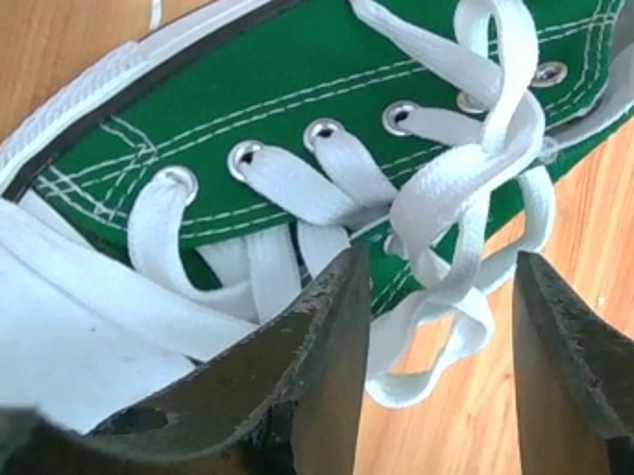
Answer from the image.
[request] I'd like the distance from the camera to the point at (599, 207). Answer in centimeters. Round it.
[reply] 26 cm.
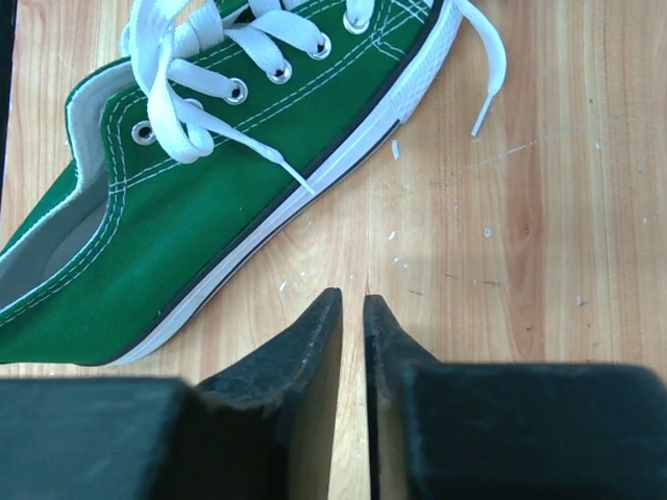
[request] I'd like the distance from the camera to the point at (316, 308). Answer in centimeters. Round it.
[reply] 13 cm.
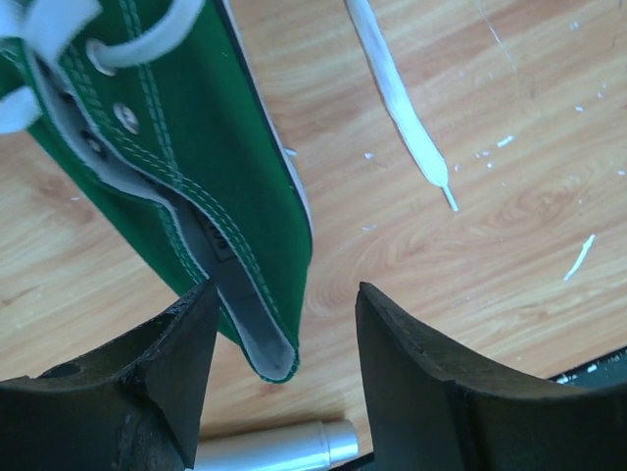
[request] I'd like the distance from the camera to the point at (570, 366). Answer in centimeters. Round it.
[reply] 33 cm.
